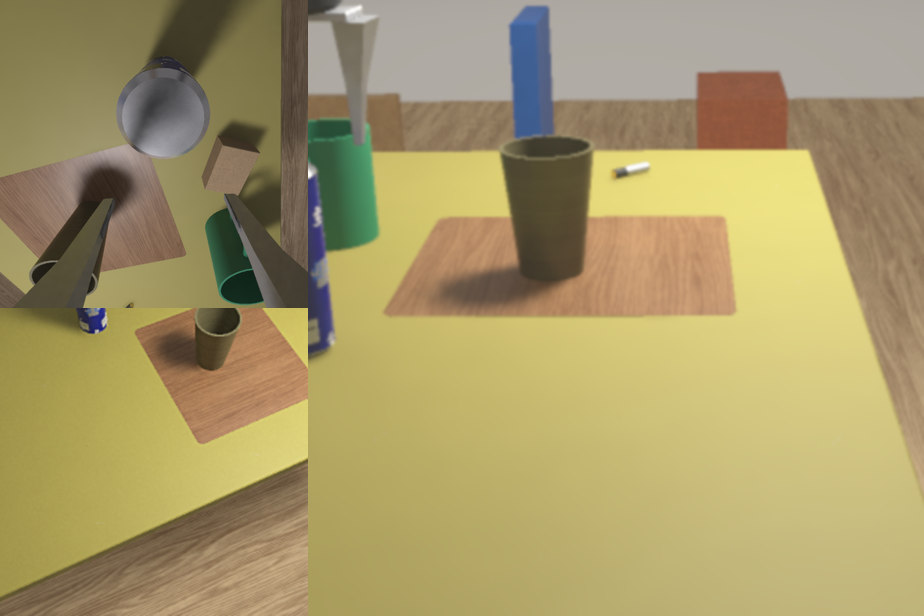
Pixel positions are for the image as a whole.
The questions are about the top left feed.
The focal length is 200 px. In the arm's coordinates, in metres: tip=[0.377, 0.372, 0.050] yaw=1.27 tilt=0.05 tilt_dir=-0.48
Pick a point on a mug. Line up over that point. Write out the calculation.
Mug: at (231, 261)
Spot straight below the gripper: (167, 124)
Error right in the image ≈ 0.075 m
Error up in the image ≈ -0.153 m
Image right, in the arm's axes = (cos(yaw), sin(yaw)) = (cos(1.27), sin(1.27)) = (0.296, 0.955)
Image up, in the arm's axes = (-sin(yaw), cos(yaw)) = (-0.955, 0.296)
Move = error right * image right + error up * image up = 0.075 * (0.296, 0.955) + (-0.153) * (-0.955, 0.296) = (0.168, 0.026) m
Goal = tip + move = (0.377, 0.372) + (0.168, 0.026) = (0.545, 0.398) m
Distance to move = sqrt(0.168^2 + 0.026^2) = 0.170 m
Lined up already (within 0.02 m)? 0.170 >= 0.02, so no
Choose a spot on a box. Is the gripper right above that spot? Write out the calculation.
Box: at (229, 165)
Spot straight below the gripper: (167, 124)
Error right in the image ≈ 0.074 m
Error up in the image ≈ -0.044 m
Image right, in the arm's axes = (cos(yaw), sin(yaw)) = (cos(1.27), sin(1.27)) = (0.296, 0.955)
Image up, in the arm's axes = (-sin(yaw), cos(yaw)) = (-0.955, 0.296)
Move = error right * image right + error up * image up = 0.074 * (0.296, 0.955) + (-0.044) * (-0.955, 0.296) = (0.064, 0.058) m
Goal = tip + move = (0.377, 0.372) + (0.064, 0.058) = (0.441, 0.430) m
Distance to move = sqrt(0.064^2 + 0.058^2) = 0.086 m
Lined up (within 0.02 m)? 0.086 >= 0.02, so no
